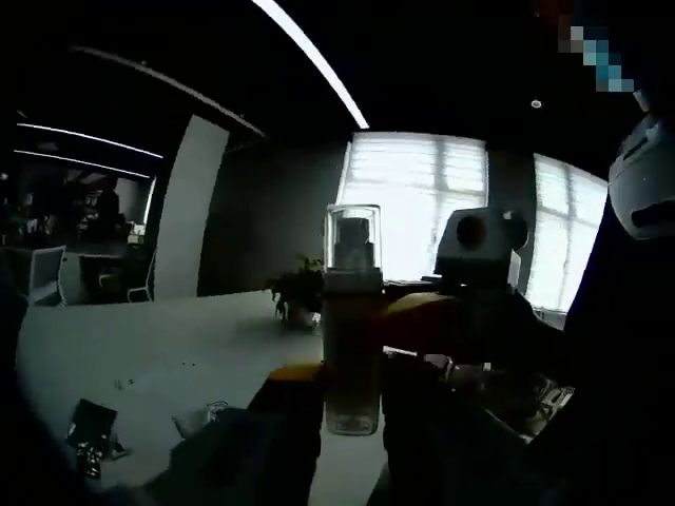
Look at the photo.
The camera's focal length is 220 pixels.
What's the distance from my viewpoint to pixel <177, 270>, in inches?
90.3 in.
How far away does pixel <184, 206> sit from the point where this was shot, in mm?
2239 mm.
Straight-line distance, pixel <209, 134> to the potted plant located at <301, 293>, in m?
2.711 m.
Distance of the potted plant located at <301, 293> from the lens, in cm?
101.6 cm.
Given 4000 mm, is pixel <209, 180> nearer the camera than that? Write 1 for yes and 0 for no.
1
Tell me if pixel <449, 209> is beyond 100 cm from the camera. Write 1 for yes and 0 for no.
1
